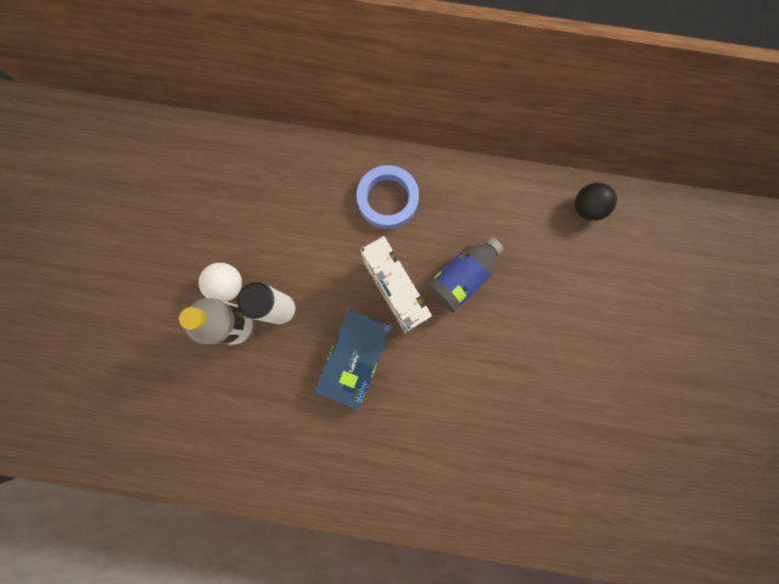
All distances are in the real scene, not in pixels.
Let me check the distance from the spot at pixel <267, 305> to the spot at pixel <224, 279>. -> 129 mm
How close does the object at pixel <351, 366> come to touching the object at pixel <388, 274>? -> 15 mm
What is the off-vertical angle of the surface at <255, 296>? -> 90 deg
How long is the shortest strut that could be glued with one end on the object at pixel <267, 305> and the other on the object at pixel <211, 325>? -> 21 mm
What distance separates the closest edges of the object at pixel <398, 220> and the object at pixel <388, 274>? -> 43 mm
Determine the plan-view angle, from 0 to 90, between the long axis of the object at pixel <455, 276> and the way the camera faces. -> 45 deg
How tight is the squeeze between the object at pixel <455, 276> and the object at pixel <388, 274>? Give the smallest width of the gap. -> 29 mm
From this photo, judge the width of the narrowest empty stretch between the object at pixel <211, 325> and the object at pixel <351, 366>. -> 142 mm
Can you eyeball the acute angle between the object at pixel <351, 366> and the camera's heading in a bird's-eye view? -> 21 deg
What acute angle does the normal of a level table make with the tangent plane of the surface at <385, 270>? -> 90 deg
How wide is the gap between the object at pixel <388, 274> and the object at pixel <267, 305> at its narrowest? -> 140 mm
